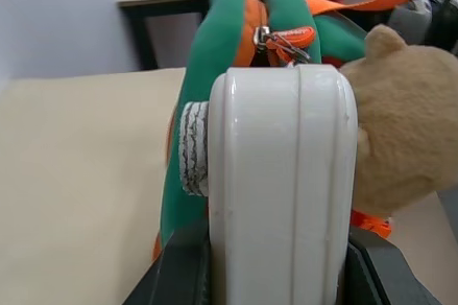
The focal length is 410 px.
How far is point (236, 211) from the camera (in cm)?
7.3
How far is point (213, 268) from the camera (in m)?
0.077
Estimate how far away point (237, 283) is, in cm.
7.5
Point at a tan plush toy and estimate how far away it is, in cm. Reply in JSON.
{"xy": [413, 91], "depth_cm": 17.2}
